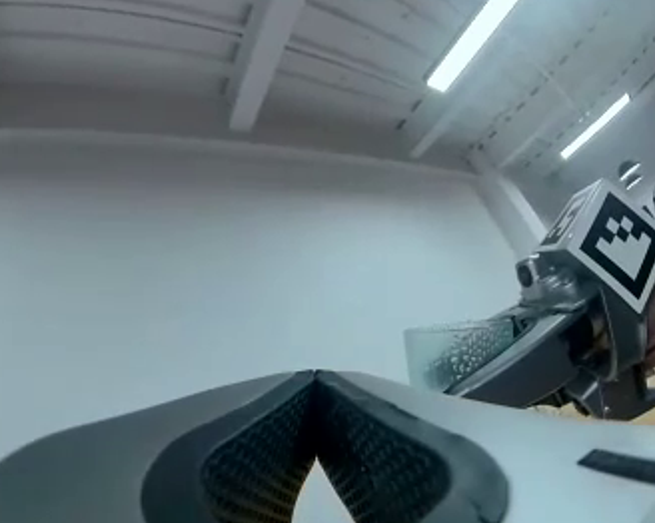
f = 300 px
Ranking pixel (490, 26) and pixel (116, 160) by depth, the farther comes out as pixel (116, 160).
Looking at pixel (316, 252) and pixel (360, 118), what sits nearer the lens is pixel (316, 252).
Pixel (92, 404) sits 0.92 m from the camera.
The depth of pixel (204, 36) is 1.26 m.
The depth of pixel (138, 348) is 1.11 m.
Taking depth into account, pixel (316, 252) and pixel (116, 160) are 1.27 m apart.
